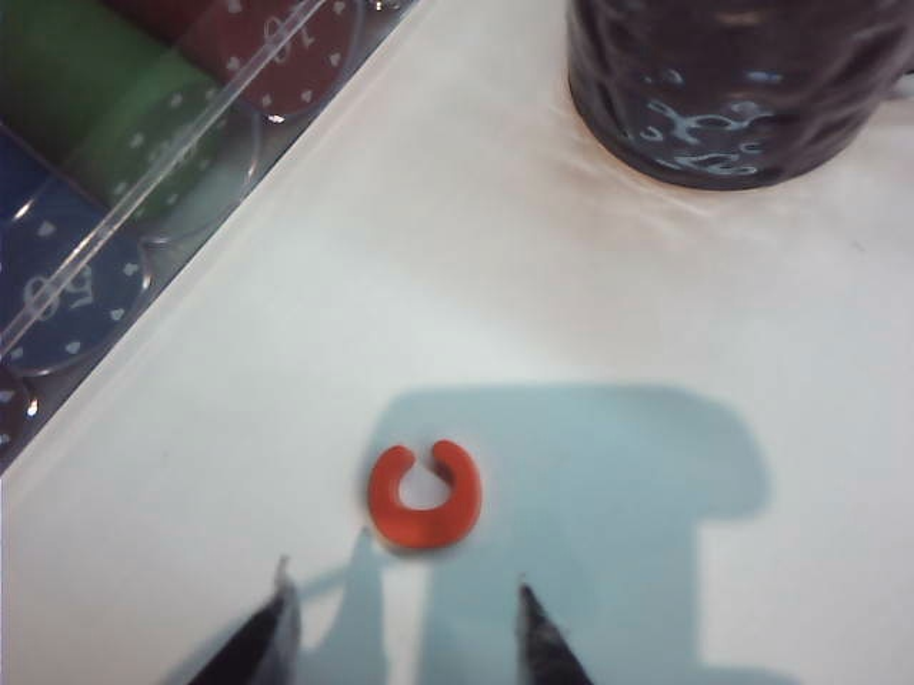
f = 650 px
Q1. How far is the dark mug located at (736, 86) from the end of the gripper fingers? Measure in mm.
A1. 102

